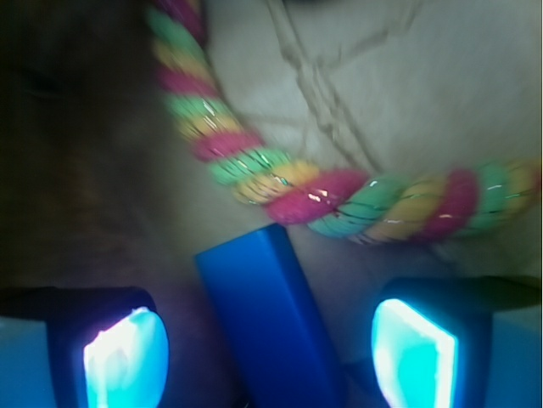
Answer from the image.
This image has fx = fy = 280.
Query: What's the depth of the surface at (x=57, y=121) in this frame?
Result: That's 11.4 cm.
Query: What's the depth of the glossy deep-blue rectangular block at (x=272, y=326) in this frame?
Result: That's 9.2 cm.
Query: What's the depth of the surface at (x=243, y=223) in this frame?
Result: That's 10.6 cm.
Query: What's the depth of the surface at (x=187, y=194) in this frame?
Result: That's 11.0 cm.
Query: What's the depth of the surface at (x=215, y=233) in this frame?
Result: That's 10.9 cm.
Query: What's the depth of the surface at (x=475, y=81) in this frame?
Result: That's 8.7 cm.
